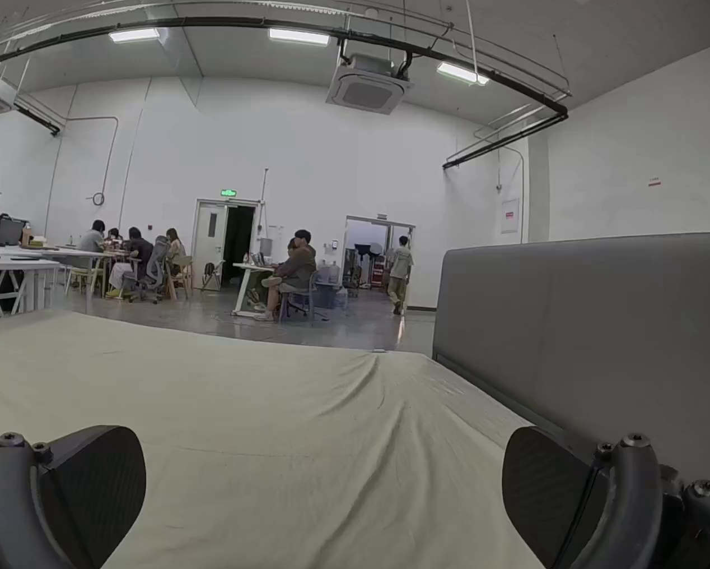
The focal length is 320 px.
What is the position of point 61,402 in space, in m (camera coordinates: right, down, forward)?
(-0.642, 0.274, 0.471)

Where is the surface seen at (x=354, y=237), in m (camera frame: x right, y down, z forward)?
(-0.012, -1.127, 7.594)

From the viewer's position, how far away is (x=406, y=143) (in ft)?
24.472

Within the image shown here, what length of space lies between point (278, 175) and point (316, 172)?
2.863 feet

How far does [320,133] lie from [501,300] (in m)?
7.118

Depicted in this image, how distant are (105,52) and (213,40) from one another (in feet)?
9.079

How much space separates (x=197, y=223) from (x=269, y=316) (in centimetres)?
369.0

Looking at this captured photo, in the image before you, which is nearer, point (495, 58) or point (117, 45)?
point (495, 58)

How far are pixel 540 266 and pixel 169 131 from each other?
317.40 inches

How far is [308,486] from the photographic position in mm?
463

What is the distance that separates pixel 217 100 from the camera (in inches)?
250.41

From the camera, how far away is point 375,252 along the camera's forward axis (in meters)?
7.813

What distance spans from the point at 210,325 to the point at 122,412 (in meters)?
3.240

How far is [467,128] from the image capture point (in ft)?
25.372

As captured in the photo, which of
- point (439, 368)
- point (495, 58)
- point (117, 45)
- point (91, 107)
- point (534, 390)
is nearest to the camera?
point (534, 390)

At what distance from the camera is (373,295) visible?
26.135ft

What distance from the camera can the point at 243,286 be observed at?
434.7 cm

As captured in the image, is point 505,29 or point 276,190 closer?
point 505,29

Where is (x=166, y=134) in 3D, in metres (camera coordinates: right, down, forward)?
(-4.441, -3.591, 6.121)

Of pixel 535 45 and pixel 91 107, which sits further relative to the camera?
pixel 91 107

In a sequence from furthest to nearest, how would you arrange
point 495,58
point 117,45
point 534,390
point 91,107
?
point 91,107, point 117,45, point 495,58, point 534,390

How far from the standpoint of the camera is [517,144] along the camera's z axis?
283.91 inches

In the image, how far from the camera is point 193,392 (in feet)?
2.409
